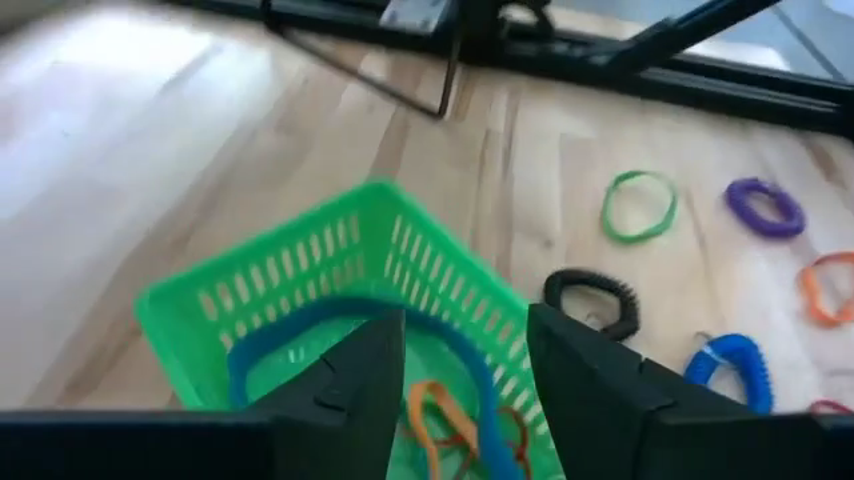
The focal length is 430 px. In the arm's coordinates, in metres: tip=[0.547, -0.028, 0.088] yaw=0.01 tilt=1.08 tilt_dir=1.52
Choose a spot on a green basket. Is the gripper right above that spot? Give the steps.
Green basket: pixel (300, 288)
Where the gripper would land: (432, 431)
Offset right in the picture ≈ -0.062 m
Offset up in the picture ≈ 0.059 m
Picture right, in the arm's axes = (cos(yaw), sin(yaw)) = (cos(0.01), sin(0.01)) = (1.000, 0.010)
Picture up, in the arm's axes = (-sin(yaw), cos(yaw)) = (-0.010, 1.000)
Move = offset right * picture right + offset up * picture up = -0.062 * (1.000, 0.010) + 0.059 * (-0.010, 1.000) = (-0.063, 0.058) m
Goal = tip + move = (0.547, -0.028) + (-0.063, 0.058) = (0.484, 0.030) m
Length of the move = sqrt((-0.063)^2 + 0.058^2) = 0.086 m
Lined up (within 0.02 m)? 0.086 >= 0.02, so no
